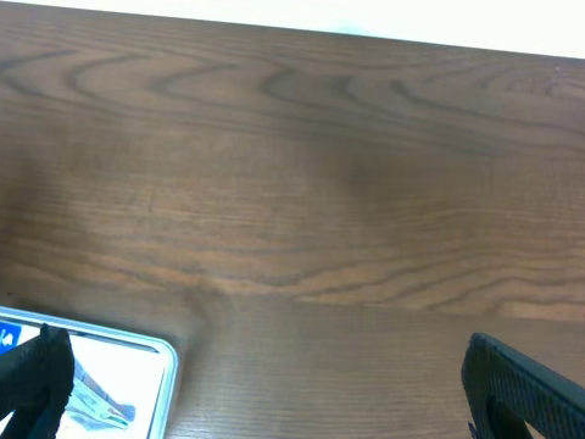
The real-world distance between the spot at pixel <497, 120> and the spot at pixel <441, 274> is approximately 22 cm.
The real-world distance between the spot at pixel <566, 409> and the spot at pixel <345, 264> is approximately 38 cm.
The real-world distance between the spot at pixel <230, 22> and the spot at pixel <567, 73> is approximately 45 cm.
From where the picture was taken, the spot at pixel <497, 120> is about 51 cm away.
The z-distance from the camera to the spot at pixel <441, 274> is 45 cm.
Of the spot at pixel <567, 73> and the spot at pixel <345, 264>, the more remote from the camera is the spot at pixel <567, 73>.
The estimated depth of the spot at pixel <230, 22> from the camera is 51 cm.
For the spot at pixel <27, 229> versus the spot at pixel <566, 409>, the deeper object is the spot at pixel <27, 229>.
